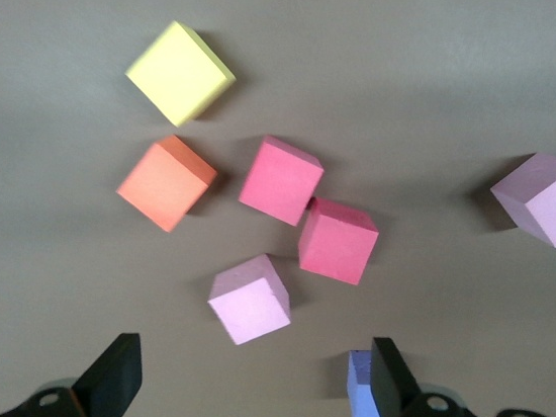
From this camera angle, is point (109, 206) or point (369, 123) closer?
point (369, 123)

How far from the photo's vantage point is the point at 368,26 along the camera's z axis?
0.37 meters

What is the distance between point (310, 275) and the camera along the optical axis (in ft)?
1.49

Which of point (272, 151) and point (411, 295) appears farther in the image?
point (411, 295)

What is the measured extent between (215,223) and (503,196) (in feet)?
1.00

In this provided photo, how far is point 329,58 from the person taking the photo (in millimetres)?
382

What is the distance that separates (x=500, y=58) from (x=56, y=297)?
551 millimetres

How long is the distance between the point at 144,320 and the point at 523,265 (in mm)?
451

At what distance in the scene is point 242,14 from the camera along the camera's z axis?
371 millimetres

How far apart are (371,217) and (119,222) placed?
10.98 inches

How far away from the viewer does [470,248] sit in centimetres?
44.0

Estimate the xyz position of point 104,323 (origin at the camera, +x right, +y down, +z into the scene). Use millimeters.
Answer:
(-211, 139, 474)

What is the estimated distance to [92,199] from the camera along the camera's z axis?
1.403ft

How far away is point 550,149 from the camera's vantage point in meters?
0.41

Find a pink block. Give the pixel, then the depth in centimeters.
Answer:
(249, 299), 39.5 centimeters

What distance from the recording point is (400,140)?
405mm

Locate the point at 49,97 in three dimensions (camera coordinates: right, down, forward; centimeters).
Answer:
(-23.2, -11.2, 39.6)

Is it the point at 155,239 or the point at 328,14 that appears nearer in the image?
the point at 328,14
